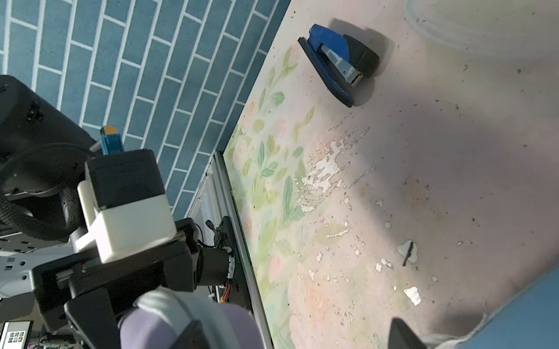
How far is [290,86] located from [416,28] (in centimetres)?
23.8

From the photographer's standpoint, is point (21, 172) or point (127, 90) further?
point (127, 90)

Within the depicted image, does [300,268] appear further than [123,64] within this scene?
No

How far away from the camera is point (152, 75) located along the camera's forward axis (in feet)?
2.032

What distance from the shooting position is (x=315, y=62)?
393 millimetres

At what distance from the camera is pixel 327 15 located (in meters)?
0.449

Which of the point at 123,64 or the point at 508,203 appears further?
the point at 123,64

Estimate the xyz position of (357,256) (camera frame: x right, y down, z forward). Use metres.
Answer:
(0.086, 0.082, 0.316)

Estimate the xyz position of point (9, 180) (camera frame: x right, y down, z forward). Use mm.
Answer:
(-187, 3, 209)

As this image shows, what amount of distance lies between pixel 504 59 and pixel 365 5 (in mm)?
206

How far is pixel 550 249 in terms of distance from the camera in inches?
7.29

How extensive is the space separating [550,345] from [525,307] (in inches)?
0.71

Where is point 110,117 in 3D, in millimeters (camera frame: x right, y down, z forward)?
(-363, -115, 640)

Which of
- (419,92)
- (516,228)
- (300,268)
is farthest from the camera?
(300,268)

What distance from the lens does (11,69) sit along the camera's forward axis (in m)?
0.534

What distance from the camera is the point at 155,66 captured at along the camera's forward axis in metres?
0.610

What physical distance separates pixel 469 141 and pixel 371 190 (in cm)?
10.5

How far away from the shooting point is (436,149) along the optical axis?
0.857ft

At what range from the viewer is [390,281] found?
28.0 centimetres

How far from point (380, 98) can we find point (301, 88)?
6.74 inches

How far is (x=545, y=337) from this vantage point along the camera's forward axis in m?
0.152

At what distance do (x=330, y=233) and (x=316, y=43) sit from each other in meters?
0.240

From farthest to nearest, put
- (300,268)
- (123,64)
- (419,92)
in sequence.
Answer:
(123,64) → (300,268) → (419,92)
